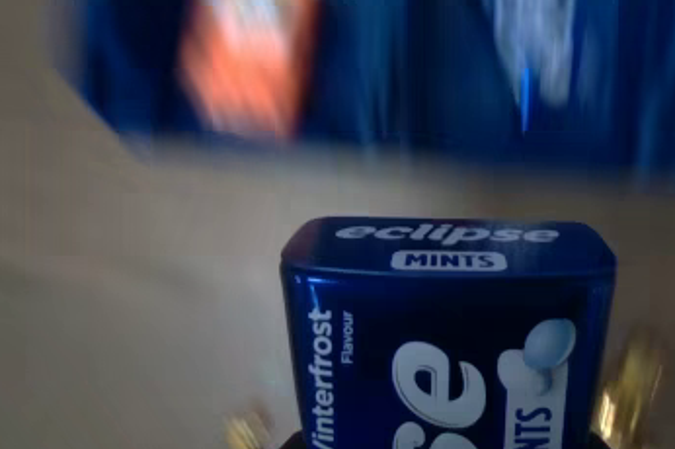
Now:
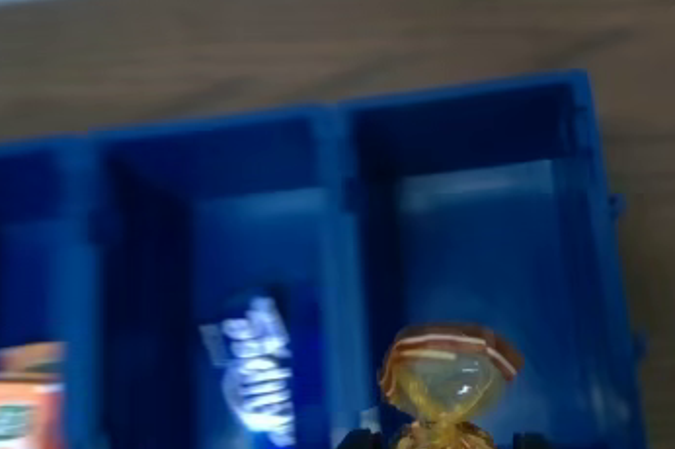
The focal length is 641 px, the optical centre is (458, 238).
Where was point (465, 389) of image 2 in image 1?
moved
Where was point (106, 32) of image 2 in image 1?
out of view
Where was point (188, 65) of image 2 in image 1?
out of view
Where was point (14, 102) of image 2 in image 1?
out of view
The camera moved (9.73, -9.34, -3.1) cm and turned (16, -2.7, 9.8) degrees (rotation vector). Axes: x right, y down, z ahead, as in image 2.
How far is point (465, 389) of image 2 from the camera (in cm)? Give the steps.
Match in image 1: it moved, so can't triangulate
Depth by eye ≈ 9.0 cm
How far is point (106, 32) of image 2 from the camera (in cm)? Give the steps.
Match in image 1: out of view, so can't triangulate
Depth by eye ≈ 36.7 cm
